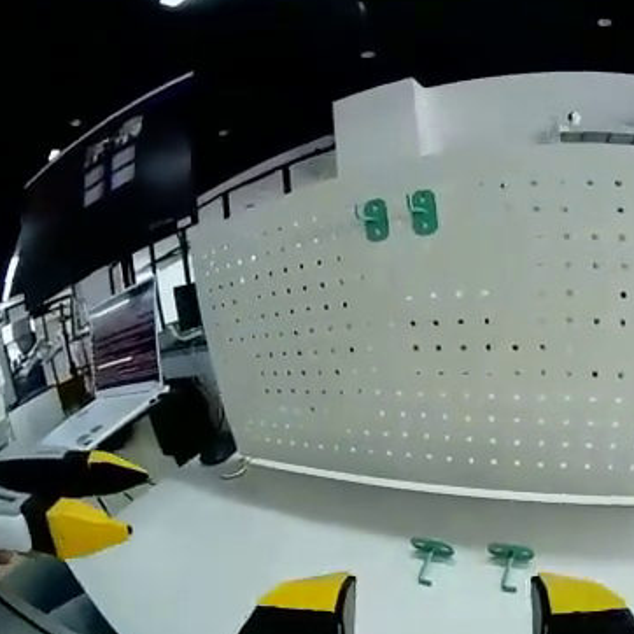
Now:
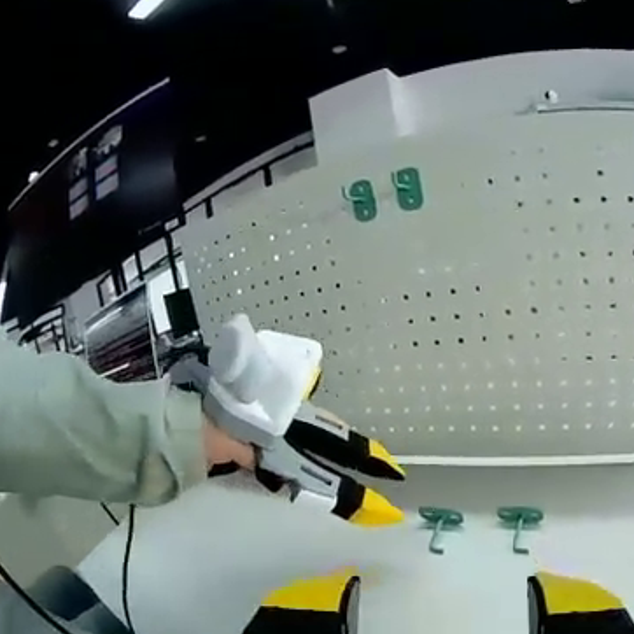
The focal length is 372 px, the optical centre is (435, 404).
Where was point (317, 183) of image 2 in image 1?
[332, 198]
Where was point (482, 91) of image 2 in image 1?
[505, 109]
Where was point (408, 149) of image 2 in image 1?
[427, 170]
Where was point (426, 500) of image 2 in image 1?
[418, 530]
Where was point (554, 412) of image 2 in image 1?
[554, 450]
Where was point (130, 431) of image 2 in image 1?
moved
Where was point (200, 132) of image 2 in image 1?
[223, 127]
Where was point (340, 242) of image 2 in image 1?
[350, 261]
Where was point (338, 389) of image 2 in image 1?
[338, 409]
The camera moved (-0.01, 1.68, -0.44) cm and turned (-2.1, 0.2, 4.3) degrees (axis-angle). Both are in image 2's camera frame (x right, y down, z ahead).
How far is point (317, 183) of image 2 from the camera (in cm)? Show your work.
Match in image 1: (332, 198)
Lens distortion: too large to triangulate
Estimated depth ~ 33.4 cm
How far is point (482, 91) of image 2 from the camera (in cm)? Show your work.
Match in image 1: (505, 109)
Lens distortion: too large to triangulate
Estimated depth ~ 202.6 cm
